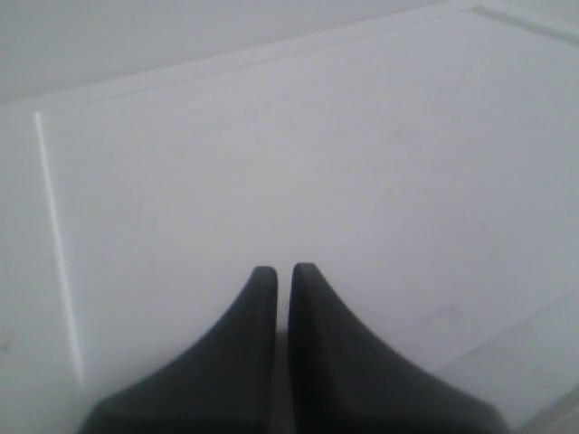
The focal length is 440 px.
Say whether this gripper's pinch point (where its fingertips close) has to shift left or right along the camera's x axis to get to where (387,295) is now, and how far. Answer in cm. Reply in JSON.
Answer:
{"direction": "right", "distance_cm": 2.9}

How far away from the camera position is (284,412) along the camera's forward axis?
110 millimetres

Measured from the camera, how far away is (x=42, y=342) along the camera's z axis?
0.404ft

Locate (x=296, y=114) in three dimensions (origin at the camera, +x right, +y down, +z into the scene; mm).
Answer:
(4, -42, 224)

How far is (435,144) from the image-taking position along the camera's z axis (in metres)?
0.198

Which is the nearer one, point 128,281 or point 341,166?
point 128,281

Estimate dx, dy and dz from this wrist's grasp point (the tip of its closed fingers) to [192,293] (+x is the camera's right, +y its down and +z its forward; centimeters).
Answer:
(-3.1, -0.2, 2.0)

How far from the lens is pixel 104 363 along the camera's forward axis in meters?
0.121

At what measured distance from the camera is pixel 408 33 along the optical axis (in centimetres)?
29.4

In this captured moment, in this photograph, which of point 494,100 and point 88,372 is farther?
point 494,100

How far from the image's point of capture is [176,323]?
0.131 metres

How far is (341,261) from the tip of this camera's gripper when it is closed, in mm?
33

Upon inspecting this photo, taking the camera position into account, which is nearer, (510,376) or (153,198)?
(510,376)

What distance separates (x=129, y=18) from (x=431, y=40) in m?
0.183

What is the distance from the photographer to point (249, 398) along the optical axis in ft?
0.188

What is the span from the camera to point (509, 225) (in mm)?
156

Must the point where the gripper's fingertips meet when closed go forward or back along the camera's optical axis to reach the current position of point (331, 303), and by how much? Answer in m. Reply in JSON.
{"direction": "back", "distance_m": 0.025}

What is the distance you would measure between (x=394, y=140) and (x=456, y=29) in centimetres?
14.3

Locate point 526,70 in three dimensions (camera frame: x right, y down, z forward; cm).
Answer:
(13.2, -7.0, 24.9)

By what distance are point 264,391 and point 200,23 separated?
9.94 inches

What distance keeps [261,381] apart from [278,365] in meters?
0.059

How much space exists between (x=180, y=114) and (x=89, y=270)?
10.7cm

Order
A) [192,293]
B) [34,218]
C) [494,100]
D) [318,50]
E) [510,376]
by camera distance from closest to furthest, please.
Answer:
[510,376], [192,293], [34,218], [494,100], [318,50]

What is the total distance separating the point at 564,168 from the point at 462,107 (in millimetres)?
58

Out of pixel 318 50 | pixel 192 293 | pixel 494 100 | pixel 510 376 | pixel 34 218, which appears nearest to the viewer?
pixel 510 376

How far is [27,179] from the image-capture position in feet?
0.611

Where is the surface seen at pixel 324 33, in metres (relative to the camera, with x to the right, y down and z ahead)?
(0.024, -0.109, 0.297)
